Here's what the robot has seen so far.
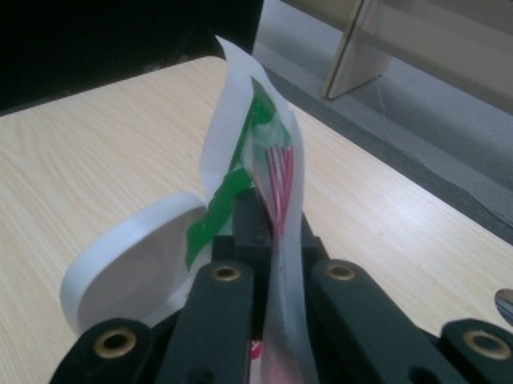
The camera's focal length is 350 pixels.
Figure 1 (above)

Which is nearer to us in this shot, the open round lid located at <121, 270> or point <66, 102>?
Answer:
open round lid located at <121, 270>
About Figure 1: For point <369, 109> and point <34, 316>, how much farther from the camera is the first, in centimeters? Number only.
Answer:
166.1
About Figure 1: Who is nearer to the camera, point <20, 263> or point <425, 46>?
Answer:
point <20, 263>
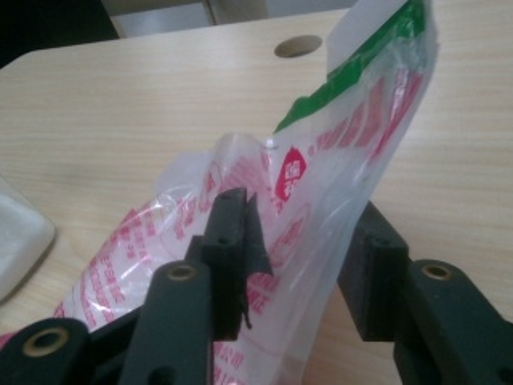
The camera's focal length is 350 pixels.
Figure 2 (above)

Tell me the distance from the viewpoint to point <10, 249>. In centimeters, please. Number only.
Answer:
22.0
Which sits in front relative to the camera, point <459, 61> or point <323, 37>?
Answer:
point <459, 61>
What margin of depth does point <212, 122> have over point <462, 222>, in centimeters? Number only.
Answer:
12.6
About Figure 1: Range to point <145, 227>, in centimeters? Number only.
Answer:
12.3
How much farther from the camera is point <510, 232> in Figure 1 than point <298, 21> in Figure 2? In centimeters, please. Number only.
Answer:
107.8
